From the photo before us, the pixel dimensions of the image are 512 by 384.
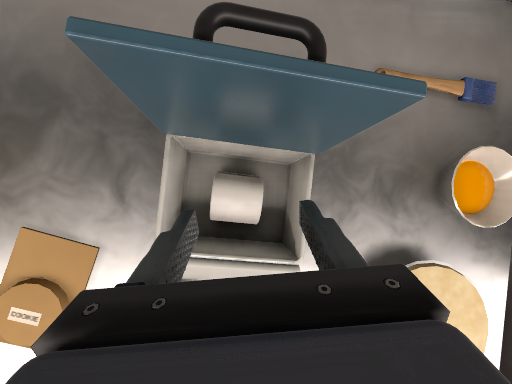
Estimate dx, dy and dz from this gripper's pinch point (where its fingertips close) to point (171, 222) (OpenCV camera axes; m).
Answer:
(-0.095, 0.018, 0.098)

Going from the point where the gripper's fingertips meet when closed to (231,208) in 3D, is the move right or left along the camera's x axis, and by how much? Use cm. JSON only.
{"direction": "left", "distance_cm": 2.3}

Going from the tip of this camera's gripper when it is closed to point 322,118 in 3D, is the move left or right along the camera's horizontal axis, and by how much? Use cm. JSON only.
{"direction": "right", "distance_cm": 4.8}

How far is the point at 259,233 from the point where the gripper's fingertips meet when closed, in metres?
0.158

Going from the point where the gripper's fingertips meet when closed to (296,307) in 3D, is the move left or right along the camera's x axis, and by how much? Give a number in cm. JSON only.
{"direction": "right", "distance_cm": 1.7}

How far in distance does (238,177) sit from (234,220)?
0.173 ft

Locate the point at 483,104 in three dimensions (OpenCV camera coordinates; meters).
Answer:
(0.380, -0.146, 0.364)

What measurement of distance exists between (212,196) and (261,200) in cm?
5.7

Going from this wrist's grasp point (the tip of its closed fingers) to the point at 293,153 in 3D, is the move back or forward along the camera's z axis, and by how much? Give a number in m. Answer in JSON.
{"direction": "forward", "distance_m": 0.089}

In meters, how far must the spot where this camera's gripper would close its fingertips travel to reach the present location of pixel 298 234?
0.107

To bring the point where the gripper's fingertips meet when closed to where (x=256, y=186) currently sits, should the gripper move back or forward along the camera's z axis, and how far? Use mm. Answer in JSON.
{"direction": "forward", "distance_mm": 97}

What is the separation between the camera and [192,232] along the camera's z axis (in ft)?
0.479

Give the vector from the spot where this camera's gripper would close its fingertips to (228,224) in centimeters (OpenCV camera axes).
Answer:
(-3.3, 2.8, 14.7)

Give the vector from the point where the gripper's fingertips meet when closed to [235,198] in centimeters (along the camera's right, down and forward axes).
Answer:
(-1.8, -1.1, 8.9)

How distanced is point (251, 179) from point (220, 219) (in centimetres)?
6.2

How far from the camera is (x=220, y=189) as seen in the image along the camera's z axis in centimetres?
25.1

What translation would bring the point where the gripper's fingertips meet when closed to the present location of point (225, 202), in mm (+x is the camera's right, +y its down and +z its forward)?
(-29, -6, 88)

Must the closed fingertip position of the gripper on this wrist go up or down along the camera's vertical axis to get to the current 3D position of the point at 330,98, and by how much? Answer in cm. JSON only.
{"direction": "up", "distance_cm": 6.7}

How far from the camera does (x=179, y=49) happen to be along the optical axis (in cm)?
9.1

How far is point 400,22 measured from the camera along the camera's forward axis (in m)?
0.349
